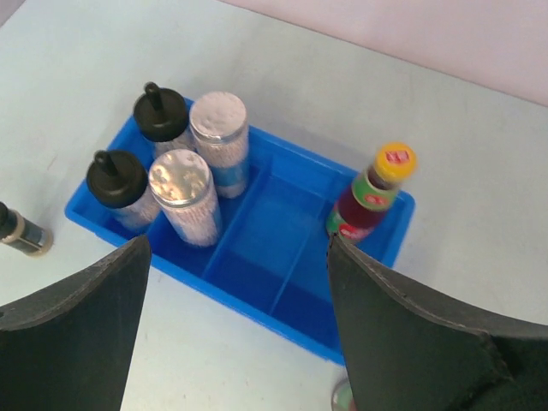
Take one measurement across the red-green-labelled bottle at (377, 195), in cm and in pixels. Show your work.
Physical size: about 4.0 cm
Edges: (354, 180), (391, 205)
Apparent size = sqrt((391 - 354)^2 + (205 - 180)^2) = 45 px
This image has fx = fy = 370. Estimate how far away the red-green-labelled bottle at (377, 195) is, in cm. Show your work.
Distance from the camera = focal length * physical size / apparent size = 370 * 4.0 / 45 = 32.9 cm
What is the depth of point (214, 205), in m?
0.39
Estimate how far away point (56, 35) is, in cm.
62.6
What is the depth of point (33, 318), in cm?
7.2
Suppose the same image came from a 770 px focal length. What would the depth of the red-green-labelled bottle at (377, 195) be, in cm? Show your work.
Distance from the camera = focal length * physical size / apparent size = 770 * 4.0 / 45 = 68.4 cm
